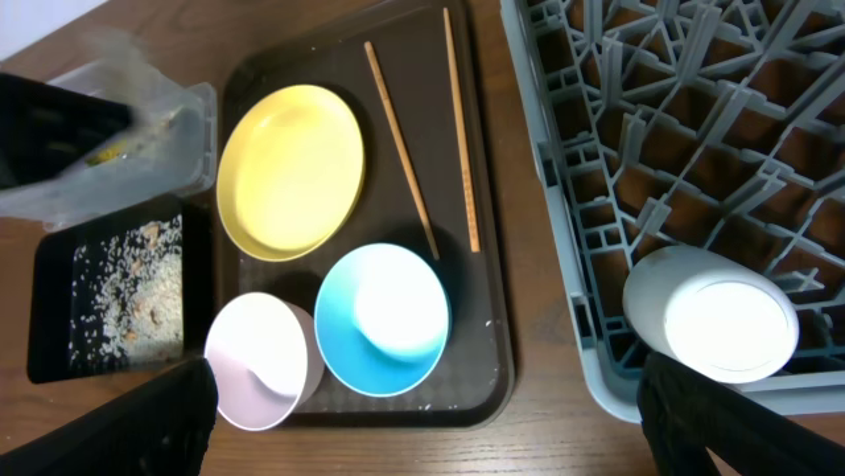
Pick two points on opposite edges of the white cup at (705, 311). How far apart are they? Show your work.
True span ≈ 10.2 cm
Opposite edges: (629, 273), (792, 355)
Span in pixels = √((792 − 629)² + (355 − 273)²) = 182 px
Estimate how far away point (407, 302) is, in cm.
37.4
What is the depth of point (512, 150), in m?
0.365
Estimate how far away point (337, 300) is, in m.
0.371
